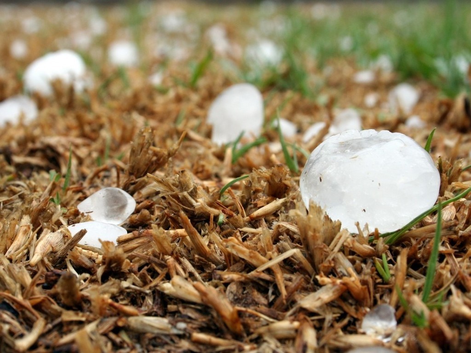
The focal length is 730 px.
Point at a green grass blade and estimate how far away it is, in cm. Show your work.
Location: (433, 259)
Edge pixels: (426, 302), (440, 203)
Size in the image = √((440 − 426)² + (302 − 203)²) = 100 px
Real size ≈ 2.7 cm
Depth = focal length × real size / size in the image = 730 × 2.7 / 100 = 19.7 cm
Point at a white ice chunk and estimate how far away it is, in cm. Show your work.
Location: (370, 179)
Edge pixels: (301, 174), (439, 183)
Size in the image = √((439 − 301)² + (183 − 174)²) = 138 px
Real size ≈ 4.1 cm
Depth = focal length × real size / size in the image = 730 × 4.1 / 138 = 21.7 cm
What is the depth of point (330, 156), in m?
0.221
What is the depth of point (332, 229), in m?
0.217
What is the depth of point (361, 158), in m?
0.216
